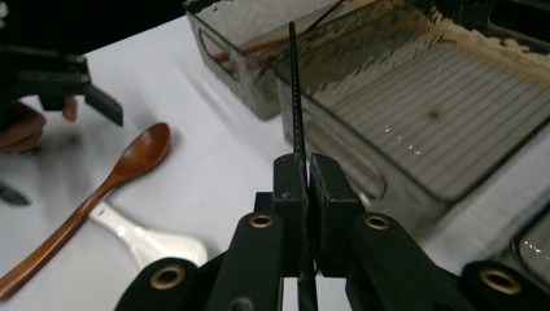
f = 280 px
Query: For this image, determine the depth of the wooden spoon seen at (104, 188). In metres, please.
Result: Around 0.25 metres.
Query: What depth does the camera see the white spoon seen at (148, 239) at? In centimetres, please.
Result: I'd say 21 centimetres.
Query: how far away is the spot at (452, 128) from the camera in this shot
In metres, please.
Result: 0.26 metres or so.
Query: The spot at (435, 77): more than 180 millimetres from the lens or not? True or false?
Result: true
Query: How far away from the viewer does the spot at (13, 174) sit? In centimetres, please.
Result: The camera is 29 centimetres from the spot at (13, 174).
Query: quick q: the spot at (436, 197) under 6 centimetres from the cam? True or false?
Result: false
